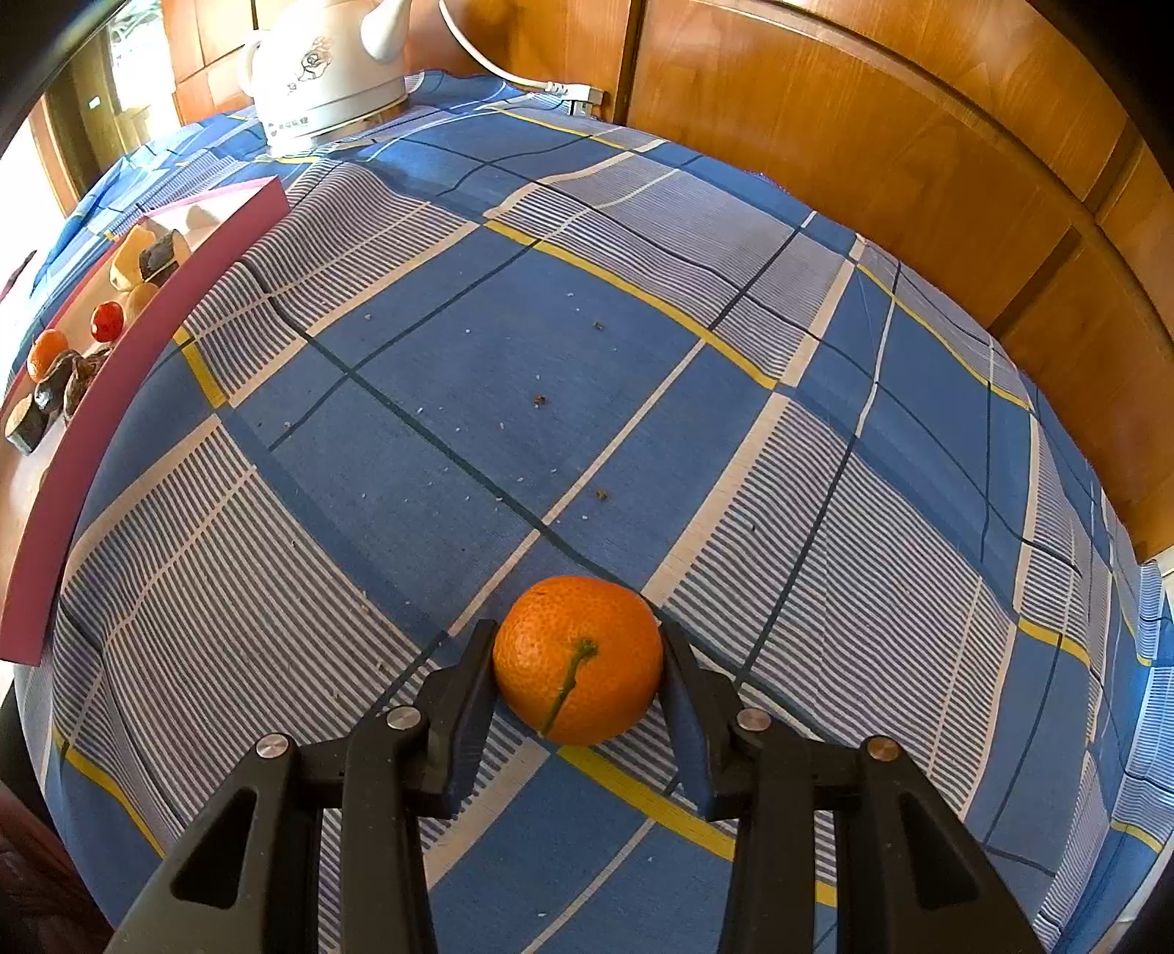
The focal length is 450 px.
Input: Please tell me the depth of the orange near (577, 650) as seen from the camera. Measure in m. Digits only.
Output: 0.092
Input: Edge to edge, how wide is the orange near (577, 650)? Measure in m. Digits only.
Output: 0.039
